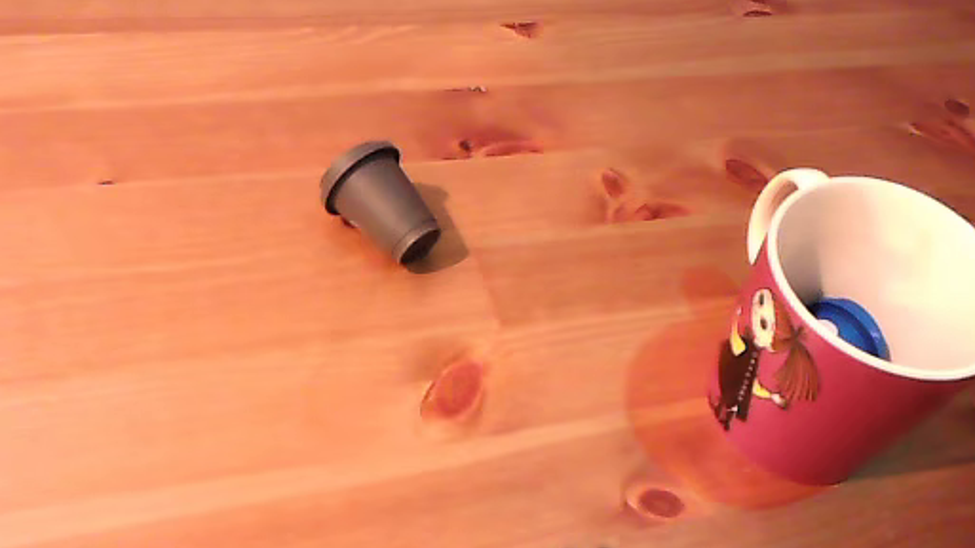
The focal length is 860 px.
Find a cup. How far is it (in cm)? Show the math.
Position in the image: (802, 400)
Endpoints: (834, 482), (904, 188)
Size in pixels = sqrt((904 - 834)**2 + (482 - 188)**2) = 302 px
True size ~ 10.6 cm
Depth = focal length * true size / size in pixels = 860 * 10.6 / 302 = 30.2 cm
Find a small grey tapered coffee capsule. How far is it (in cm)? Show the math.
Position in the image: (367, 189)
Endpoints: (348, 152), (407, 263)
Size in pixels = sqrt((407 - 348)**2 + (263 - 152)**2) = 126 px
True size ~ 4.5 cm
Depth = focal length * true size / size in pixels = 860 * 4.5 / 126 = 30.7 cm
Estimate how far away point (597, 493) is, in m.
0.303
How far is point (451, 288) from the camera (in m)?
0.341
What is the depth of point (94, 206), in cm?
33.2
